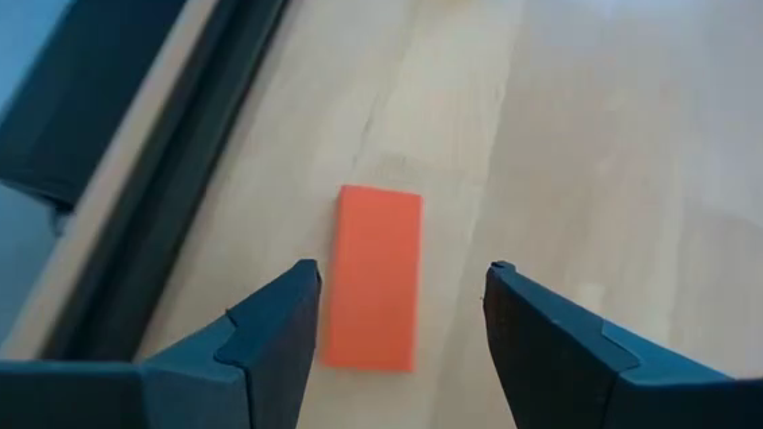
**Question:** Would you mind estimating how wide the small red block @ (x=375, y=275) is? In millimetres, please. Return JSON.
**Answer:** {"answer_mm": 30}

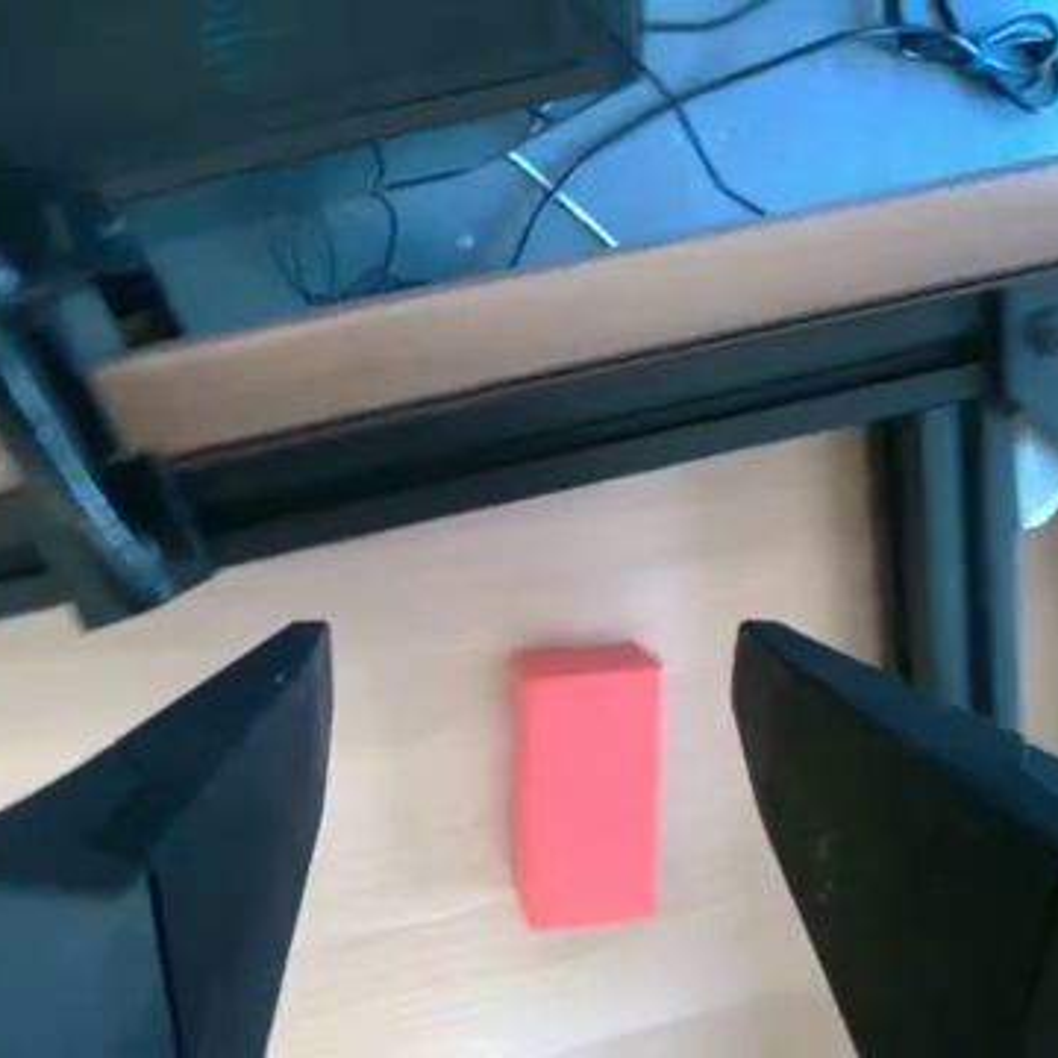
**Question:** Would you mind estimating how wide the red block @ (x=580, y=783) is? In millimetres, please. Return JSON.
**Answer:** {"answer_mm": 31}

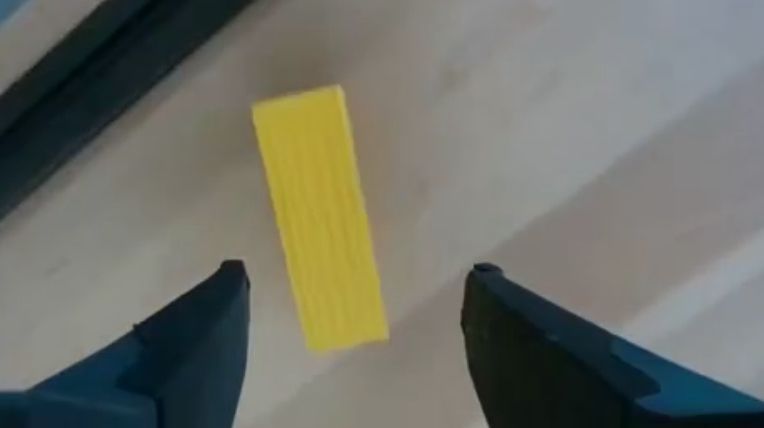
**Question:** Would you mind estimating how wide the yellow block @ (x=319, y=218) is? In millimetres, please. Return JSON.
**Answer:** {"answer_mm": 23}

